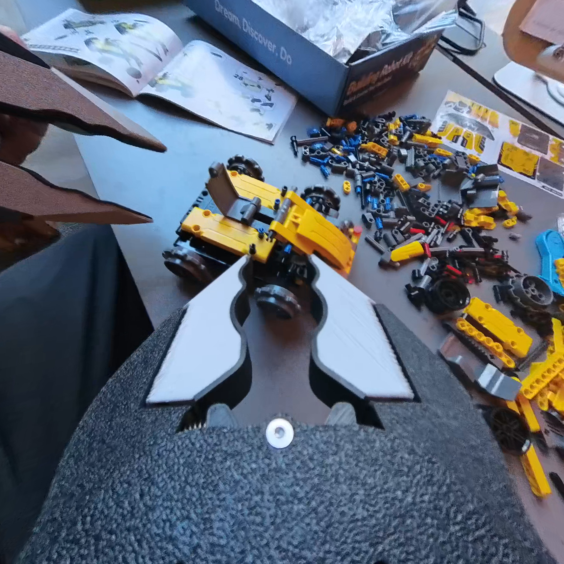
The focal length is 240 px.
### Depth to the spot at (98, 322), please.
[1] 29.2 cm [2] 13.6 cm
1

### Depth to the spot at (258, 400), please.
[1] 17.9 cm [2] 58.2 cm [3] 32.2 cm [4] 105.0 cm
1

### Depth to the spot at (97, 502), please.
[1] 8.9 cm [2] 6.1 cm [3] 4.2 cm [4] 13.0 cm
3

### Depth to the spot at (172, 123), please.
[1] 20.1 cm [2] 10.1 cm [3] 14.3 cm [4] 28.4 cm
4

